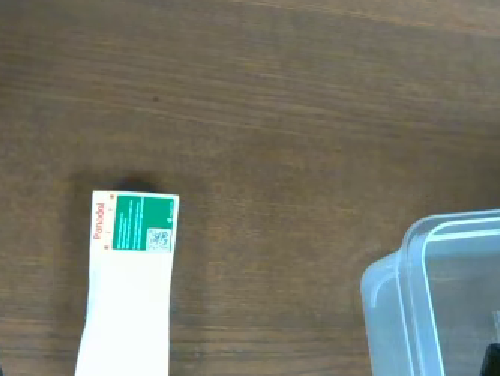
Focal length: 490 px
Can I get the width of the green label? (in centimeters) 3.4 cm
Please report the distance between the lens and the green label. (in centimeters) 28.7 cm
